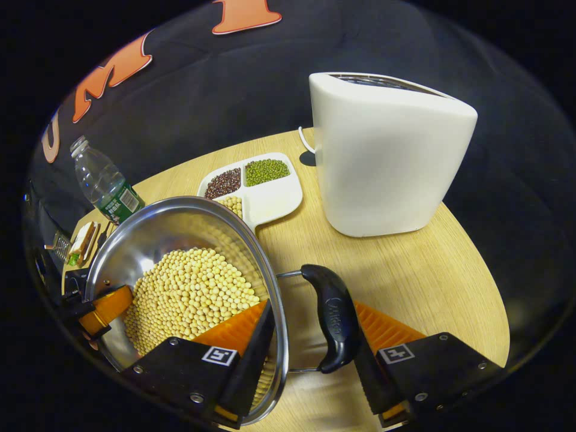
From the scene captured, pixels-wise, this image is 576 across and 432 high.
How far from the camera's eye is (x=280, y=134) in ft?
1.376

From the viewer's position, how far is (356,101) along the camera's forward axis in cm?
8.1

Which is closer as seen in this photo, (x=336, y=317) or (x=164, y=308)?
(x=336, y=317)

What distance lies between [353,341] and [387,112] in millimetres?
149

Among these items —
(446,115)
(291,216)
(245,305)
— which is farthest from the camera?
(291,216)

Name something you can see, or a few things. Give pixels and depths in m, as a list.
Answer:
- white toaster [388, 159]: 0.107 m

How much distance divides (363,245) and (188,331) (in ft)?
0.679

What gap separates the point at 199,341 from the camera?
7.7 cm

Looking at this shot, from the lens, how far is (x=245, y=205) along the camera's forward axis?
238 mm

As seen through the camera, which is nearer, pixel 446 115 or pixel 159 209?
pixel 446 115

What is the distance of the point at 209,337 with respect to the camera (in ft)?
0.272

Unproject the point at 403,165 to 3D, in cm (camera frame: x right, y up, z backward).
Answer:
(7.7, 3.9, -10.9)

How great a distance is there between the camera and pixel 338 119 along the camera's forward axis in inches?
3.78

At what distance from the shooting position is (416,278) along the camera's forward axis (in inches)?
5.62

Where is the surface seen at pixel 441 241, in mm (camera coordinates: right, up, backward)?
(167, -31, -160)

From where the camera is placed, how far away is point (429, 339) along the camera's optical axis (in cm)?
5.5

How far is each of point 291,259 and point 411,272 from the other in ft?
0.399

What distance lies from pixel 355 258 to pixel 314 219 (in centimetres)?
7.0
